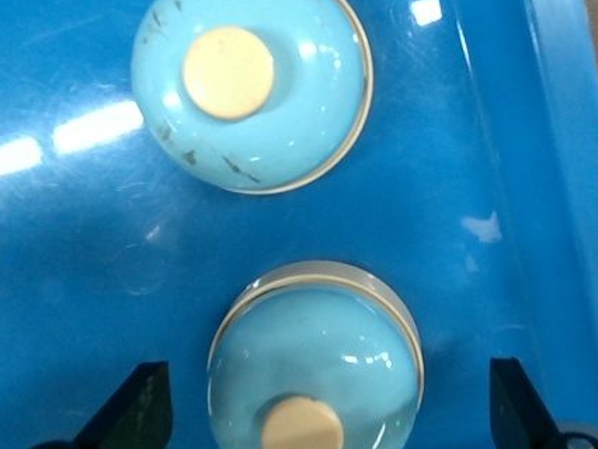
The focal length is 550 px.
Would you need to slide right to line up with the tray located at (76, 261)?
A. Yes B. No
B

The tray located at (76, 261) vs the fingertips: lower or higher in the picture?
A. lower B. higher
B

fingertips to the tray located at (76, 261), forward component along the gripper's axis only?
7 millimetres

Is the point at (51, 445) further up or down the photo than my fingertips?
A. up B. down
B

